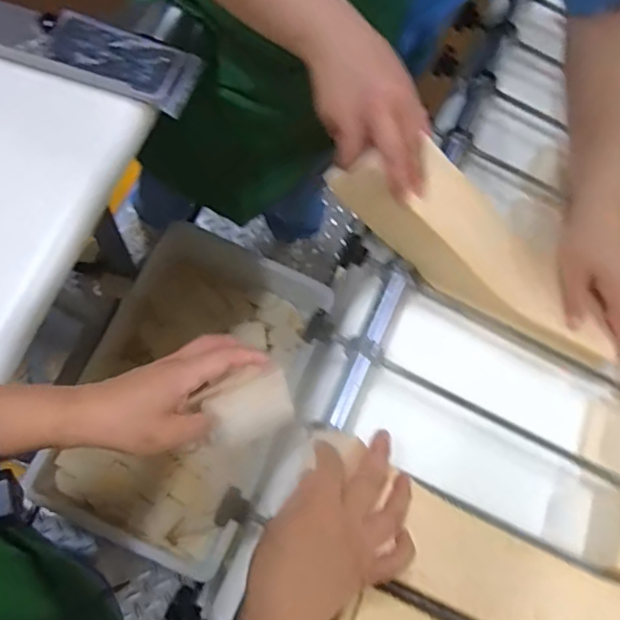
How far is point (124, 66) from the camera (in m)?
0.692
